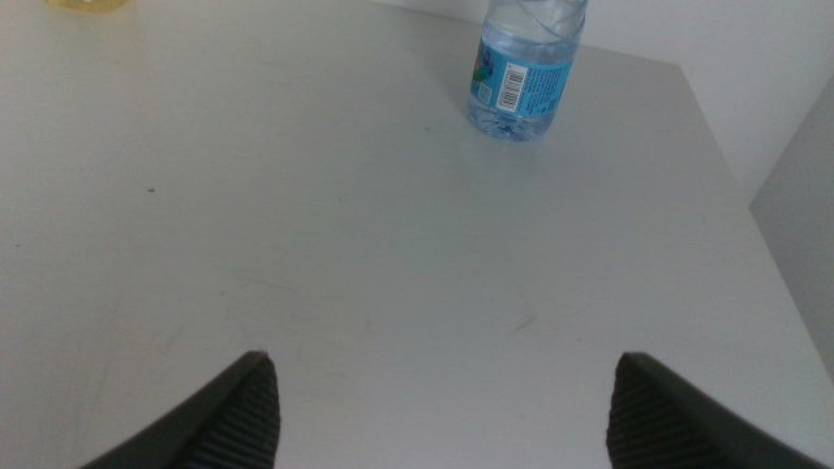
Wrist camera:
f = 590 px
Q1. Tool tip moves 20 inches along its heading. Still short of the bottle located at [531, 33] afterwards? Answer yes or no.
A1. no

Q2. On the wrist camera, does the arm need to shift up or down to be pointed dead at the bottle located at [531, 33]?
A2. up

Q3. Check whether the bottle located at [531, 33] lies right of the TCP. Answer yes or no.
A3. yes

